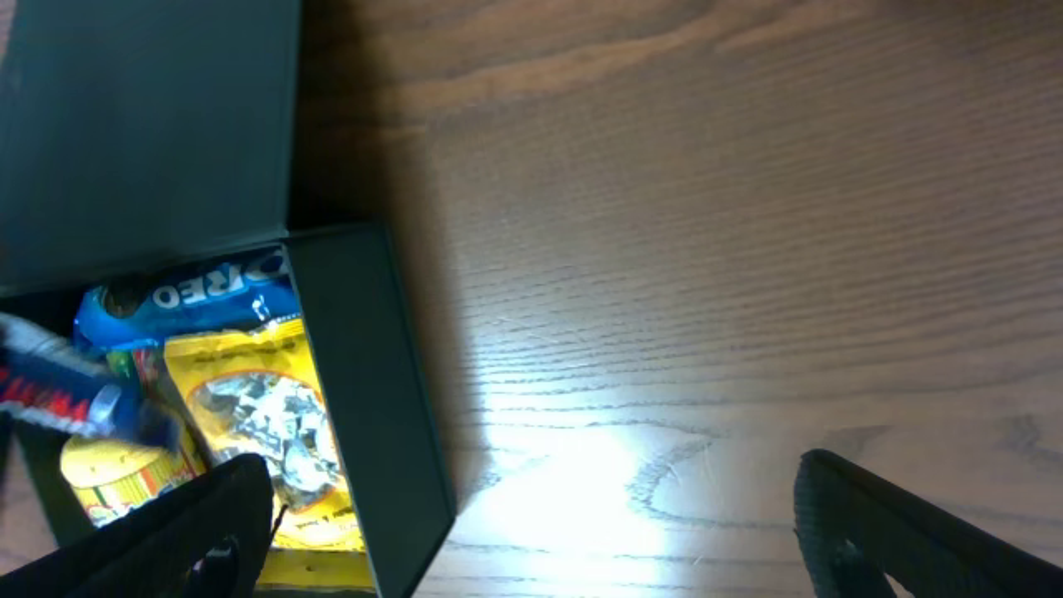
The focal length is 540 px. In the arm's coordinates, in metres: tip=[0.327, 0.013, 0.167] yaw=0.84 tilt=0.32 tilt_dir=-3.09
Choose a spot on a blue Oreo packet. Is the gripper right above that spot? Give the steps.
Blue Oreo packet: at (230, 291)
Spot straight below the gripper: (612, 298)
Error right in the picture ≈ -0.188 m
Error up in the picture ≈ 0.001 m
Picture right, in the arm's axes = (cos(yaw), sin(yaw)) = (cos(0.84), sin(0.84)) = (0.667, 0.745)
Picture up, in the arm's axes = (-sin(yaw), cos(yaw)) = (-0.745, 0.667)
Move = error right * picture right + error up * picture up = -0.188 * (0.667, 0.745) + 0.001 * (-0.745, 0.667) = (-0.126, -0.139) m
Target = tip + move = (0.327, 0.013) + (-0.126, -0.139) = (0.201, -0.126) m
Length of the move = sqrt((-0.126)^2 + (-0.139)^2) = 0.188 m
Lined up (within 0.02 m)? 0.188 >= 0.02, so no
